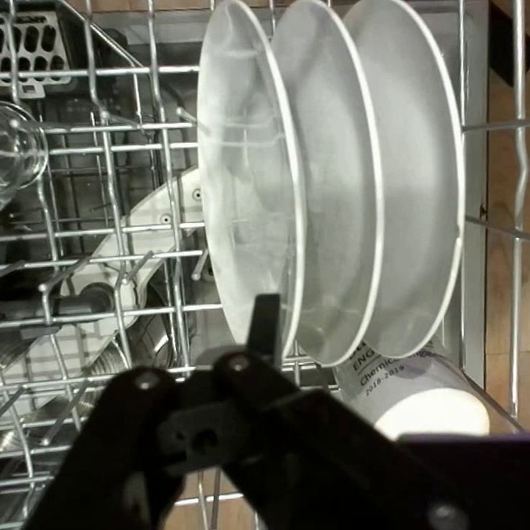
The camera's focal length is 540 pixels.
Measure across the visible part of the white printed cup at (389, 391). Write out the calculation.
Actual size ≈ 8.7 cm
Endpoints: (341, 394), (472, 387)
Size in the image = √((472 - 341)² + (394 - 387)²) = 131 px
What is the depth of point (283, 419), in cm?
9.1
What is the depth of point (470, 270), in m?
0.817
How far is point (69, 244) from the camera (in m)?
0.406
